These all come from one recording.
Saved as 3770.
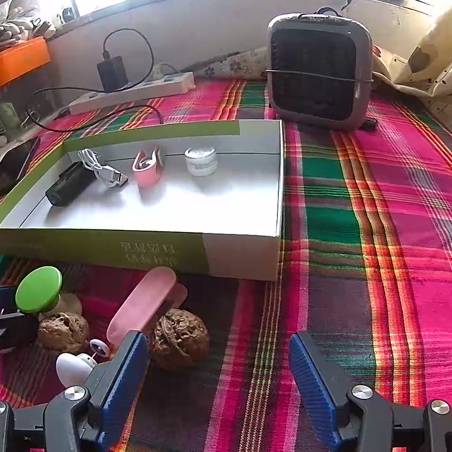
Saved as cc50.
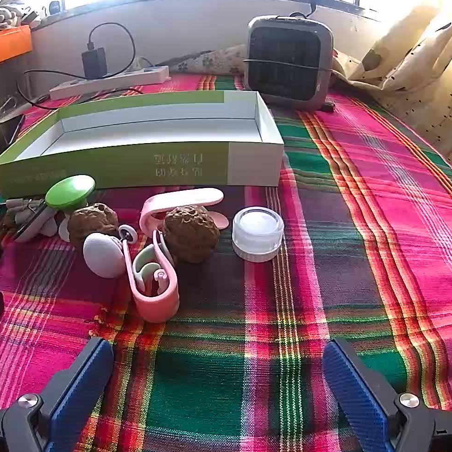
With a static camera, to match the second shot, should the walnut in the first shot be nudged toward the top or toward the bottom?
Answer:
Toward the top.
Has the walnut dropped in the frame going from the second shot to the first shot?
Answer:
Yes.
